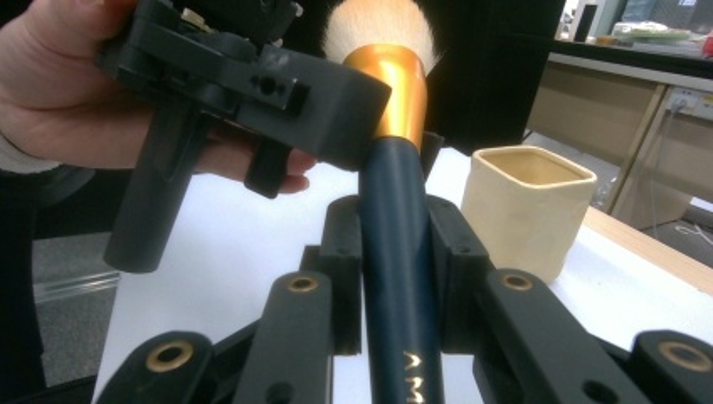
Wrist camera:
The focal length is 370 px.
Could you check which is nearer to the camera, the spot at [348, 310] or the spot at [671, 324]?
Answer: the spot at [348, 310]
Which is at less depth: the spot at [594, 201] or the spot at [111, 116]?
Answer: the spot at [111, 116]
What's the camera depth reading for the spot at [115, 196]?
Answer: 114.2cm
Going by depth from the camera, is the spot at [649, 266] the nearer one relative to the spot at [68, 273]? Write 1 for yes and 0 for no.
Answer: 1
